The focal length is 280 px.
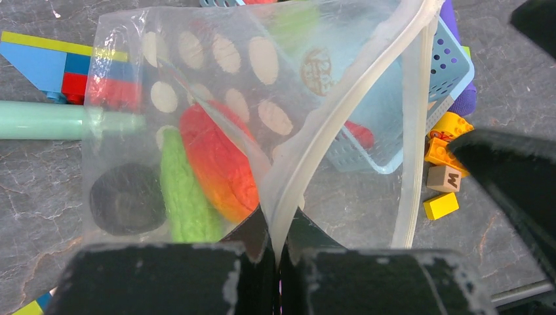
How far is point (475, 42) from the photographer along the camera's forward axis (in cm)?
48.4

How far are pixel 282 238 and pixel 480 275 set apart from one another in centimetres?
46.6

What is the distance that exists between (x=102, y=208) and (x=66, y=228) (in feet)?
0.116

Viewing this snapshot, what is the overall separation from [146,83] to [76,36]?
99 millimetres

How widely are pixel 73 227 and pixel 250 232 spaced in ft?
0.839

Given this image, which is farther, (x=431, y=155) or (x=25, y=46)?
(x=431, y=155)

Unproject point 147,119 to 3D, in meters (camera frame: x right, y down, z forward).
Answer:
(-0.126, -0.037, 0.265)

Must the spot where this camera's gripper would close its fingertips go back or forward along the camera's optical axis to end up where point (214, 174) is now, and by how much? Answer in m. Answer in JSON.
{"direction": "forward", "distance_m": 0.063}

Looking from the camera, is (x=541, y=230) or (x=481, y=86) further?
(x=481, y=86)

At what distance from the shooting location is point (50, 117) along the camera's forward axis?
0.802 ft

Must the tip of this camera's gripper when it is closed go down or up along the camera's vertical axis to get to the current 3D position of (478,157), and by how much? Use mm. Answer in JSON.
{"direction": "up", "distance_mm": 19}

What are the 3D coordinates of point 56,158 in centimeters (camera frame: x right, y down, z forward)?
(-21.3, 0.0, 26.5)

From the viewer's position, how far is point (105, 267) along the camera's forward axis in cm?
3.2

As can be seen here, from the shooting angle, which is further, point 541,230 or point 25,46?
point 25,46

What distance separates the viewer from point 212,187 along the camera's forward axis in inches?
8.45

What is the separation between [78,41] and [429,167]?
45.7cm

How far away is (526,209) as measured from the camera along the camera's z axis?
0.276 ft

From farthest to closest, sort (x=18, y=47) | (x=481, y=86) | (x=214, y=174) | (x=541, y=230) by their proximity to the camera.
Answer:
(x=481, y=86) → (x=18, y=47) → (x=214, y=174) → (x=541, y=230)

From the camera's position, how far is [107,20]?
28.0 cm

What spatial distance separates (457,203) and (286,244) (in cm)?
43.0

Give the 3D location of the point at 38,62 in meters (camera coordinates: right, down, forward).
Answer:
(-0.213, -0.084, 0.244)

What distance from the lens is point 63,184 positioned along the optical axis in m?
0.264

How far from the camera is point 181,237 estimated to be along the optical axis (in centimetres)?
22.6

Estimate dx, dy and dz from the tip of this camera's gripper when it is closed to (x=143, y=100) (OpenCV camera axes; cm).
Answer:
(-12.9, -7.4, 11.6)

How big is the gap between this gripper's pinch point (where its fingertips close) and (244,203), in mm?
67

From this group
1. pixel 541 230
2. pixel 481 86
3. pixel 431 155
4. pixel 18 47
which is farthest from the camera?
pixel 481 86

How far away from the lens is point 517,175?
0.261 ft
